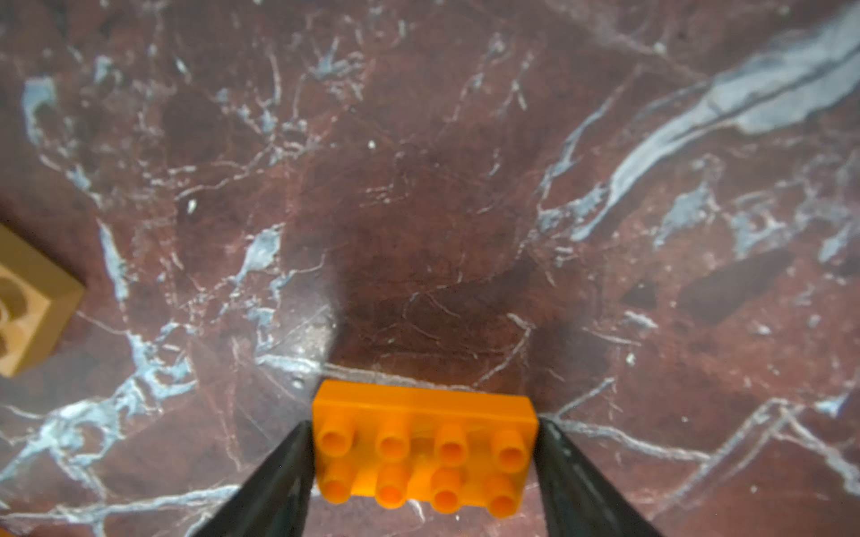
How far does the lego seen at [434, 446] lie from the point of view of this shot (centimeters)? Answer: 7.9 cm
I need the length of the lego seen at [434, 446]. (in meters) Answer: 0.058 m
